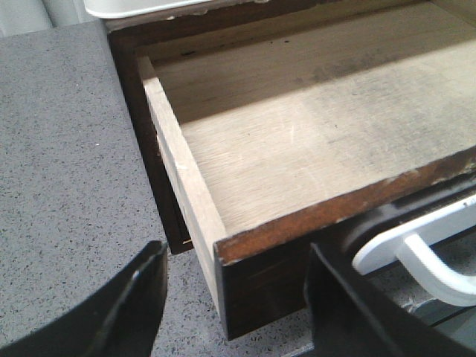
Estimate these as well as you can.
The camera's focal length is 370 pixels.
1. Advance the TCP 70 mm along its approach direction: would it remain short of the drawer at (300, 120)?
Yep
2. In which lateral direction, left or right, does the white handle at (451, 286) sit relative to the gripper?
Right
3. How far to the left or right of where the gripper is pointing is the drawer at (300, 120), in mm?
47 mm to the right
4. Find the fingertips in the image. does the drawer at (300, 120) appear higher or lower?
Higher
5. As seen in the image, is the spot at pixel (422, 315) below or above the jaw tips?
Below
